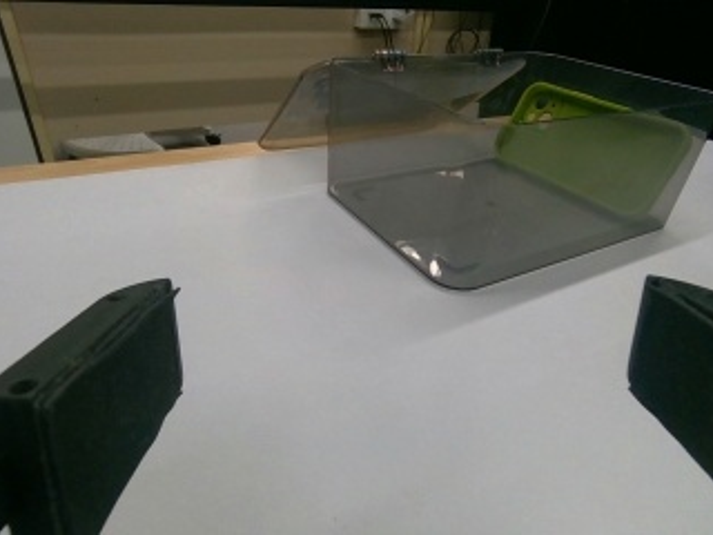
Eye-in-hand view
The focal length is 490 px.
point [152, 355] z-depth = 3.2 inches
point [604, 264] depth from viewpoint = 12.6 inches
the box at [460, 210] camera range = 10.1 inches
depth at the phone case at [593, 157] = 11.0 inches
